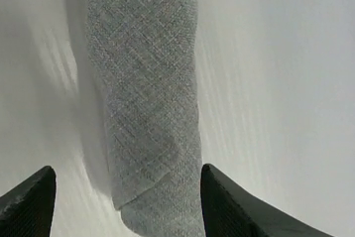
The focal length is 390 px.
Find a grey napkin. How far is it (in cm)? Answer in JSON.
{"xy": [148, 78], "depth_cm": 16.1}
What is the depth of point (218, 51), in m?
0.207
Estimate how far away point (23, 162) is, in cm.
18.3
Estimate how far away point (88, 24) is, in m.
0.165
